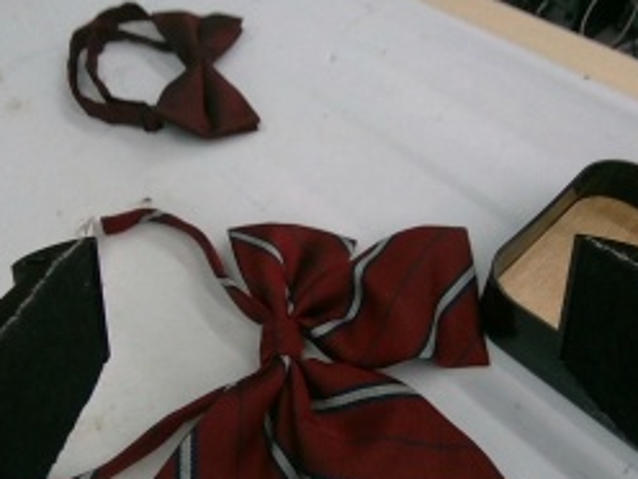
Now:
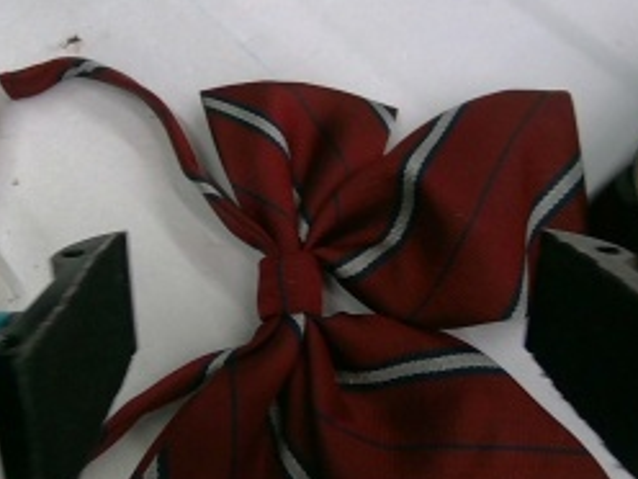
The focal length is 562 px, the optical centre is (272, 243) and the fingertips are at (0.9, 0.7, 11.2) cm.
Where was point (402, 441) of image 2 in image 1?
[353, 437]
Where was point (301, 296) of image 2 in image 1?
[287, 346]
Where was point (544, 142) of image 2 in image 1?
[447, 256]
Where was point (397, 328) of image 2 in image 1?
[349, 369]
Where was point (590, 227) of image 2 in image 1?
[480, 311]
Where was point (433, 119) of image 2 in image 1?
[375, 244]
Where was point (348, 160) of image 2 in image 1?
[322, 269]
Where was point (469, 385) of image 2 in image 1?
[397, 403]
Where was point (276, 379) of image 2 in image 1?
[269, 396]
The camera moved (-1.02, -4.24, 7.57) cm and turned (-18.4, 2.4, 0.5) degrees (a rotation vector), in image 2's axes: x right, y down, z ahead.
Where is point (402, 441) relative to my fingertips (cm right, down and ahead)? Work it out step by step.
Match in image 1: (353, 437)
Lens distortion: small
Without the rotation = (353, 437) rotated by (18.4, -2.4, -0.5) degrees = (326, 248)
Parallax in y = 248 − 441 = -193 px
Pixels from centre = 248 − 243 = 5 px
Depth = (focal length × move down − pixels from centre × move ahead) / parallax = (562 × (-4.24) − 5 × 7.57) / (-193) = (-2382.88 − 37.85) / (-193) = -2420.73 / (-193) = 12.5 cm
Right of the camera = (x − centre x) × depth / focal length = (402 − 272) × 12.5 / 562 = 2.9 cm
Down from the camera = (y − centre y) × depth / focal length = (441 − 243) × 12.5 / 562 = 4.4 cm
From the fingertips = (right, down, depth) − fingertips = (2.9, 4.4, 12.5) − (0.9, 0.7, 11.2) = (2.0, 3.7, 1.3) cm
Between the fingers? no
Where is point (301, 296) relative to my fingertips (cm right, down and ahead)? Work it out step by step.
Match in image 1: (287, 346)
Lens distortion: small
Without the rotation = (287, 346) rotated by (18.4, -2.4, -0.5) degrees = (263, 164)
Parallax in y = 164 − 296 = -132 px
Pixels from centre = 164 − 243 = -79 px
Depth = (focal length × move down − pixels from centre × move ahead) / parallax = (562 × (-4.24) − (-79) × 7.57) / (-132) = (-2382.88 − (-598.03)) / (-132) = -1784.85 / (-132) = 13.5 cm
Right of the camera = (x − centre x) × depth / focal length = (301 − 272) × 13.5 / 562 = 0.7 cm
Down from the camera = (y − centre y) × depth / focal length = (296 − 243) × 13.5 / 562 = 1.3 cm
From the fingertips = (right, down, depth) − fingertips = (0.7, 1.3, 13.5) − (0.9, 0.7, 11.2) = (-0.2, 0.6, 2.3) cm
Between the fingers? no
